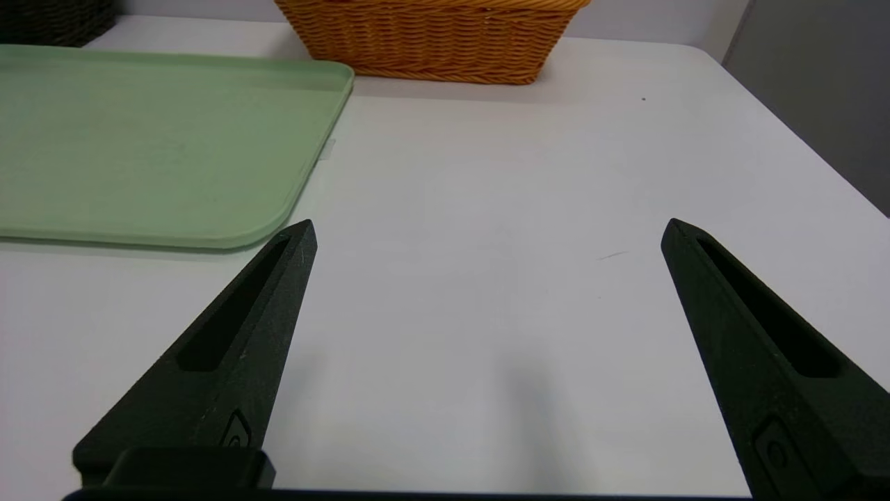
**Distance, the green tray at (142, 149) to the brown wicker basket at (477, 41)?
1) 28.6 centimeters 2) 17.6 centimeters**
1

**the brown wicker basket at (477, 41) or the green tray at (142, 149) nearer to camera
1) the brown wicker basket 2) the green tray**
2

